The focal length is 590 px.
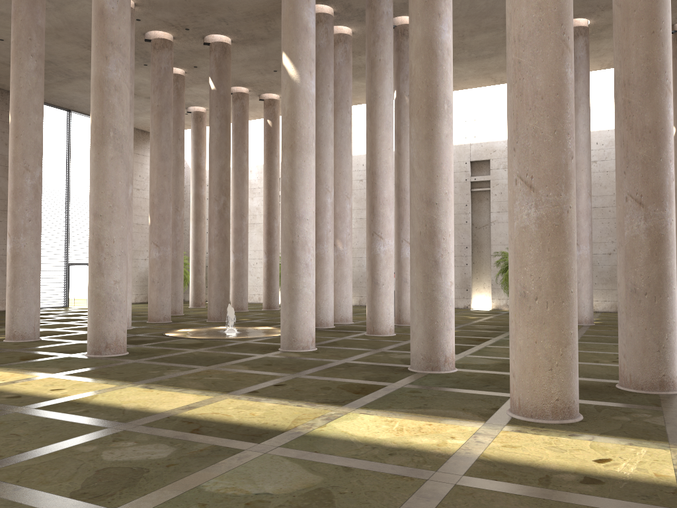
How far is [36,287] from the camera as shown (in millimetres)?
15352

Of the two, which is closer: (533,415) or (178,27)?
(533,415)

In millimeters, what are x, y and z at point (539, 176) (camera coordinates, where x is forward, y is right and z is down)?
(6937, 2382, -911)

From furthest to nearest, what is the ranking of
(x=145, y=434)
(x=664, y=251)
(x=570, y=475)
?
(x=664, y=251) → (x=145, y=434) → (x=570, y=475)

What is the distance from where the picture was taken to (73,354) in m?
12.7

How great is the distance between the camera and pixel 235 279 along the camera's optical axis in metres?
27.3

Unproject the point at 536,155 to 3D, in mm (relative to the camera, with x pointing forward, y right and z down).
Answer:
(6960, 2351, -1165)

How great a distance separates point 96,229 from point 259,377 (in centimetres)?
527

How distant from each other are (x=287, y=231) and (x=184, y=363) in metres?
3.72

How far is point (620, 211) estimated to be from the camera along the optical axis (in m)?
8.91

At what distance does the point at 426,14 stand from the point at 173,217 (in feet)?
55.4

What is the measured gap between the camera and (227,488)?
4.72 m

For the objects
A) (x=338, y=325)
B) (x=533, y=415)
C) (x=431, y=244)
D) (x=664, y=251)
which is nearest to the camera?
(x=533, y=415)

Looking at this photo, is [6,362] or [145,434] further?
[6,362]

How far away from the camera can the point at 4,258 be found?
91.0ft

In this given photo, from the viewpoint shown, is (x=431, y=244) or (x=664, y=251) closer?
(x=664, y=251)

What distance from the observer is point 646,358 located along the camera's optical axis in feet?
28.0

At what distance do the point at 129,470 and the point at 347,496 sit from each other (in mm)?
1996

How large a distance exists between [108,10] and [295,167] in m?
5.17

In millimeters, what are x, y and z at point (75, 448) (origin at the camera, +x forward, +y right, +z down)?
(5801, -2607, 1926)

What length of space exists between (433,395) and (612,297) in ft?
68.4

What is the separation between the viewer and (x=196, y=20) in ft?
66.6

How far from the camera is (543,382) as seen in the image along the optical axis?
6.85 metres
